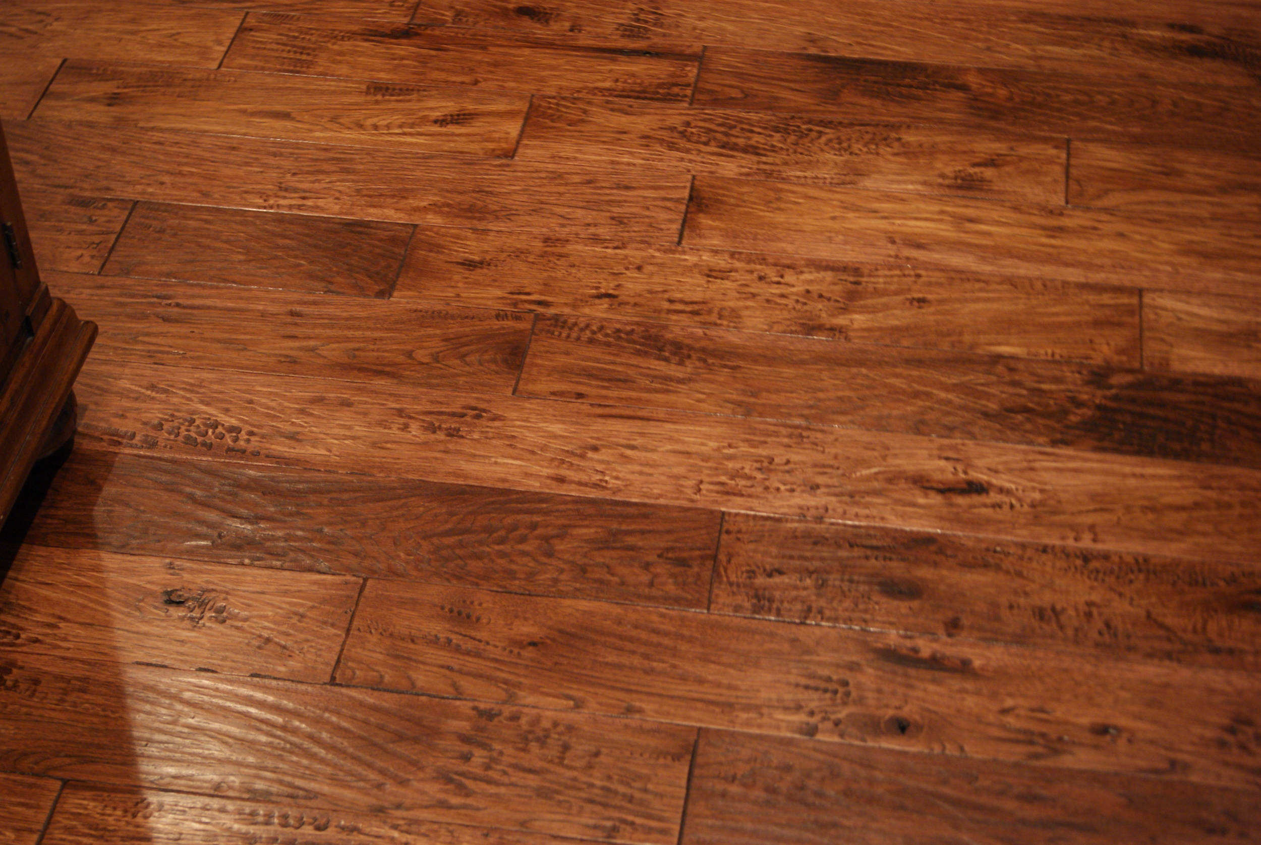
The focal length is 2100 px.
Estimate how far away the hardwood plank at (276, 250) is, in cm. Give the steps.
Edges: (119, 237), (402, 260)
True size ≈ 30.5 cm
Size in pixels = √((402 - 119)² + (260 - 237)²) = 284 px
Depth = focal length × true size / size in pixels = 2100 × 30.5 / 284 = 225.5 cm
